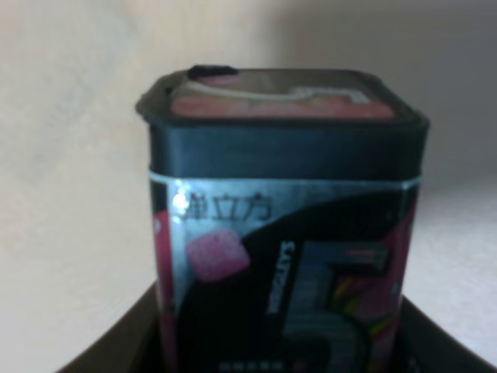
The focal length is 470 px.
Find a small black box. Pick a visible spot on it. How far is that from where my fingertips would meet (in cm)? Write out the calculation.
Where the fingertips would meet: pixel (265, 304), depth ~ 12.4 cm
Small black box: pixel (283, 234), depth ~ 7.1 cm
Ahead = object depth - fingertip depth = 7.1 - 12.4 = -5.3 cm
Right of the fingertips ~ 0.1 cm
Down from the fingertips ~ -2.3 cm
Straight-line distance = sqrt(ahead**2 + right**2 + down**2) = sqrt((-5.3)**2 + 0.1**2 + (-2.3)**2) = 5.8 cm
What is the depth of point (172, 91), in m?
0.082
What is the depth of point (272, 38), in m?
0.138
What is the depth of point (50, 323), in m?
0.181
